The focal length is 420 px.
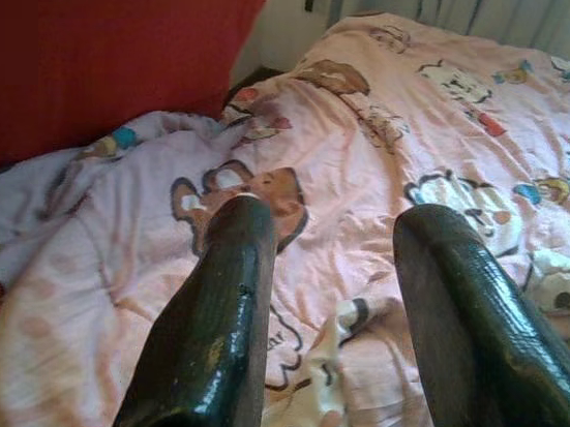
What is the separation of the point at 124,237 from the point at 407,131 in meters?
0.525

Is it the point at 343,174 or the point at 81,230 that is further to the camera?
the point at 343,174

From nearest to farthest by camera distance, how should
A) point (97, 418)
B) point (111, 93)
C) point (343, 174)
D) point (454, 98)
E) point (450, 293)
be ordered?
point (450, 293), point (97, 418), point (111, 93), point (343, 174), point (454, 98)

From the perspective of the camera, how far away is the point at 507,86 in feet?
3.353

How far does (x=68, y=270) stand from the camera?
38.4 centimetres

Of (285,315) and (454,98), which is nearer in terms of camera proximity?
(285,315)

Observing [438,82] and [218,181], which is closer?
[218,181]

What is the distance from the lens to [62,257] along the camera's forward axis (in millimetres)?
386

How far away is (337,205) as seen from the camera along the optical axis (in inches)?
23.52

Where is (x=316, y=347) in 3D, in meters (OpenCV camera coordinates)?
(0.026, 0.110, 0.345)

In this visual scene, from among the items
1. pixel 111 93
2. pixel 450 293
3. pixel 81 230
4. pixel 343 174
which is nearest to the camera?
pixel 450 293

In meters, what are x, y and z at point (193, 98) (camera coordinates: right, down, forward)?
(-0.159, -0.201, 0.735)

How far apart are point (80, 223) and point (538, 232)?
0.622m

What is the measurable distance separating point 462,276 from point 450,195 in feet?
2.064

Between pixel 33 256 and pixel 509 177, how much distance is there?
28.22 inches

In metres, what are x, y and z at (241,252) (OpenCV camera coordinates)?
(-0.008, 0.007, 0.074)

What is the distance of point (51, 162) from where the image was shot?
50.3cm

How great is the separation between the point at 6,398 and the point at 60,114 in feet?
1.008

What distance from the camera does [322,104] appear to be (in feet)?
2.680

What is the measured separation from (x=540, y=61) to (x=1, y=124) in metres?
1.243

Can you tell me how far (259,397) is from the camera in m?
0.072

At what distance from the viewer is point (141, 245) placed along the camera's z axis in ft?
1.508

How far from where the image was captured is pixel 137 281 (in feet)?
1.453
